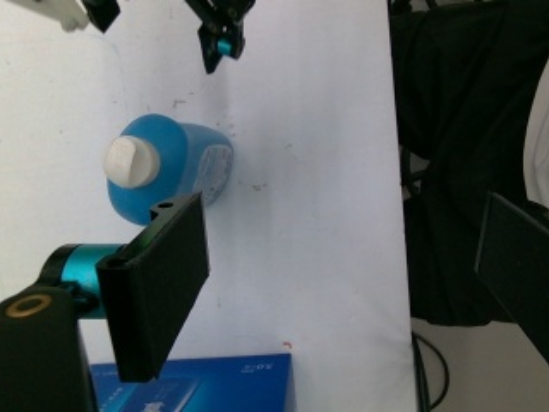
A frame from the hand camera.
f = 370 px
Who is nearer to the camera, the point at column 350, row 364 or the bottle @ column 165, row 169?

The bottle @ column 165, row 169.

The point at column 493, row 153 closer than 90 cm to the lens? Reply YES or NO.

YES.

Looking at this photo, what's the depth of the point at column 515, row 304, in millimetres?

83 mm.

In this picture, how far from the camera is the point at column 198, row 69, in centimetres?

42.5 cm.

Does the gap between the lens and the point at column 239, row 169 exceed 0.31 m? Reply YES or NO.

YES.

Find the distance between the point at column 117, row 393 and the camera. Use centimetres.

39.6 cm.

